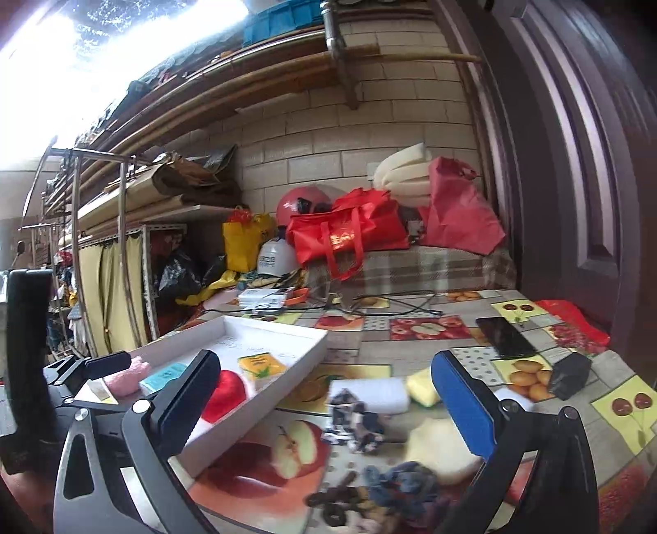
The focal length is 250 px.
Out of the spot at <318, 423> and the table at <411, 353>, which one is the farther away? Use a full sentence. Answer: Of the spot at <318, 423> and the table at <411, 353>, the one farther from the camera is the table at <411, 353>.
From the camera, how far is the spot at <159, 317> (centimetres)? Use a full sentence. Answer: In this image, the depth of the spot at <159, 317> is roughly 102.1cm.
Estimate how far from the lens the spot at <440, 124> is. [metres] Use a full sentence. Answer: Looking through the camera, the spot at <440, 124> is about 0.963m away.
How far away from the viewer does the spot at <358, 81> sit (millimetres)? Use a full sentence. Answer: Seen from the camera, the spot at <358, 81> lies at a depth of 1010mm.
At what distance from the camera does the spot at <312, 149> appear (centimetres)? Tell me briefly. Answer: The spot at <312, 149> appears at a camera distance of 113.4cm.
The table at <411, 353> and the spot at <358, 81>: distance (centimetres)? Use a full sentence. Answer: From the table at <411, 353> to the spot at <358, 81> it is 130.0cm.
